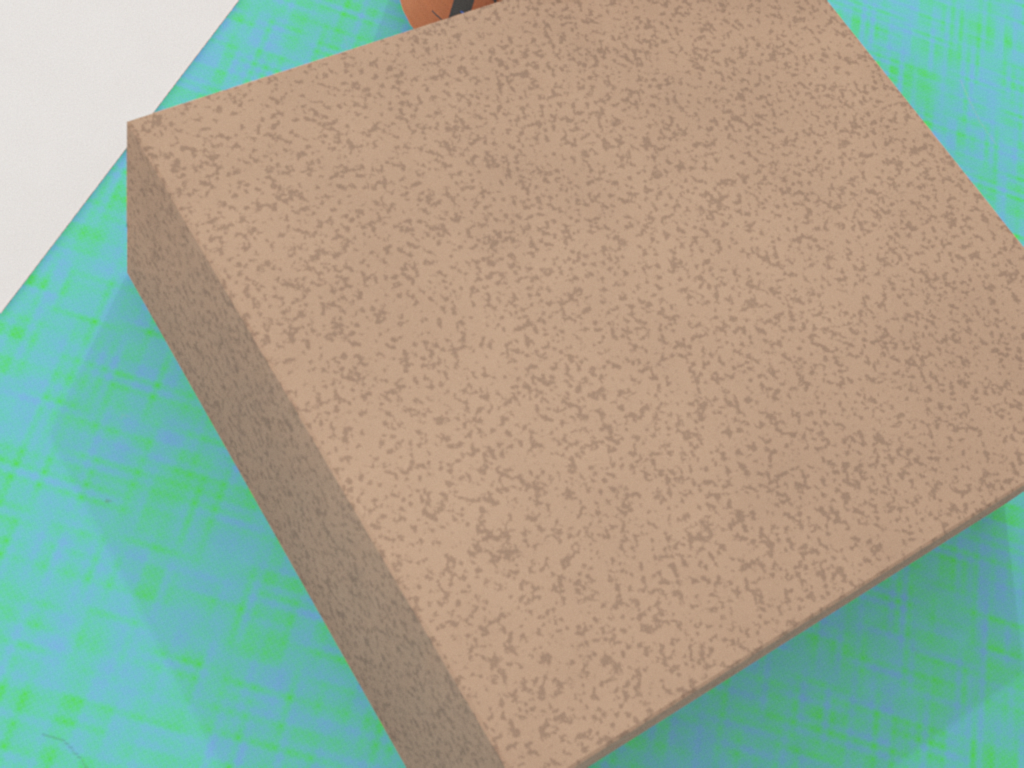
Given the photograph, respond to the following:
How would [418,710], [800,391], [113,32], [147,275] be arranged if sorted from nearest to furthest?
[418,710], [800,391], [147,275], [113,32]

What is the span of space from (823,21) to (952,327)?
0.111 meters

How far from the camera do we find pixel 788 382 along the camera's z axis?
1.211 ft

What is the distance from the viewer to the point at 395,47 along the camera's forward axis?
15.29 inches

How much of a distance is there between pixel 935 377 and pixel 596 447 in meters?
0.104

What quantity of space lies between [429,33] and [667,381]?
123 millimetres

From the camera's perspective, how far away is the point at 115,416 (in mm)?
401

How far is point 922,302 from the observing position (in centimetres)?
39.3

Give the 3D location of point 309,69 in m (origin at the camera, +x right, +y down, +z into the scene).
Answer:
(-0.056, -0.086, 0.377)

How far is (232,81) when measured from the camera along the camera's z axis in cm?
46.5

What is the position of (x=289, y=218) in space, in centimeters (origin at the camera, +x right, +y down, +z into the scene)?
(-5.7, -4.3, 35.4)

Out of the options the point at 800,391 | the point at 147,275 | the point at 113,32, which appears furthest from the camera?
the point at 113,32

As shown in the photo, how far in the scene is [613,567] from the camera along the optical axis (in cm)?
33.2

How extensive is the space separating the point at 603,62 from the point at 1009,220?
203 mm

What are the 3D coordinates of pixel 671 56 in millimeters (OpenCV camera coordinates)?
(48, -98, 412)

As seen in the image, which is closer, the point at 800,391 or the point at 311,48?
the point at 800,391

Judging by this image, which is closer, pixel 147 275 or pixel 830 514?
pixel 830 514

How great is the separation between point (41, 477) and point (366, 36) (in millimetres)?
197

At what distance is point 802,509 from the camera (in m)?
0.352

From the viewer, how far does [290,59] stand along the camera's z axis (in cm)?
47.5

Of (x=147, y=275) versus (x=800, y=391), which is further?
(x=147, y=275)

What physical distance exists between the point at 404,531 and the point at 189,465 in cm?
10.3

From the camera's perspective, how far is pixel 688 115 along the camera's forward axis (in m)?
0.403
